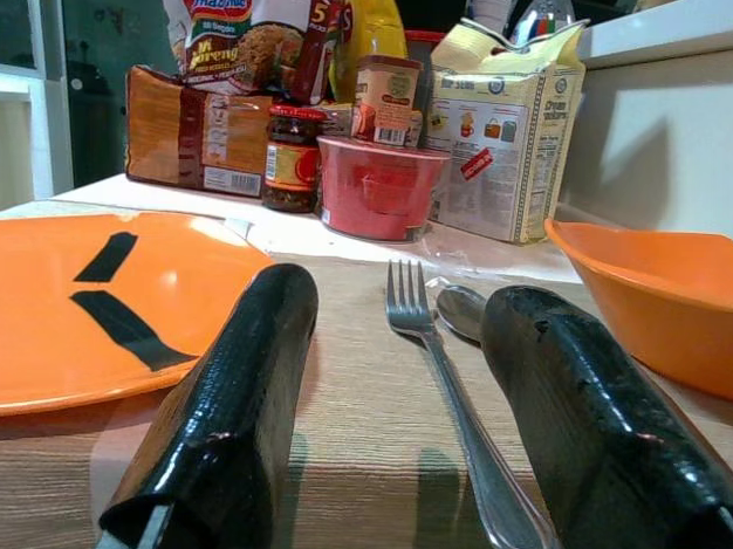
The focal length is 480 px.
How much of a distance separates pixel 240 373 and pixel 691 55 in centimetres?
54.1

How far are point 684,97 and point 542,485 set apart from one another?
0.501 meters

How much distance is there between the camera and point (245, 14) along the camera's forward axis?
1.648 ft

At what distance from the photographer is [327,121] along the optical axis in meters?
0.542

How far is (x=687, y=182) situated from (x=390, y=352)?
36.9cm

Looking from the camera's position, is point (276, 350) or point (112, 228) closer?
point (276, 350)

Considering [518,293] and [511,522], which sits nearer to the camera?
[518,293]

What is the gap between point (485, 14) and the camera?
683 millimetres

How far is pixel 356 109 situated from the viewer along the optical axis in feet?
1.562

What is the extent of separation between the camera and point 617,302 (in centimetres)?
24.2

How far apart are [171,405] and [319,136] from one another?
0.478 m

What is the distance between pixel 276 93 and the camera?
1.753ft

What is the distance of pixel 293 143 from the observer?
49.6cm

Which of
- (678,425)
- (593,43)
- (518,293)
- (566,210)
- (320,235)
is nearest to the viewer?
(678,425)

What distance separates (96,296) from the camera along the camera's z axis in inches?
9.42

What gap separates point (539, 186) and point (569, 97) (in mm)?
93

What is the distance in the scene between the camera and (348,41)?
545mm

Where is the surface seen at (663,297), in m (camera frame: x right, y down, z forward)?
(0.131, 0.010, 0.209)

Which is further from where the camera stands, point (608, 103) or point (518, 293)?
point (608, 103)

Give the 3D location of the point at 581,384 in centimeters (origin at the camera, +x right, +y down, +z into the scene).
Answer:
(3.0, 1.5, 6.6)

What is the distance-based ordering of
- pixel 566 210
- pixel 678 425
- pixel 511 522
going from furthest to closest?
1. pixel 566 210
2. pixel 511 522
3. pixel 678 425

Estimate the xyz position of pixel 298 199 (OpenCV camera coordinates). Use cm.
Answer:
(-7.5, -8.2, 51.6)

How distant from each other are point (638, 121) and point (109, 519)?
58.8 centimetres
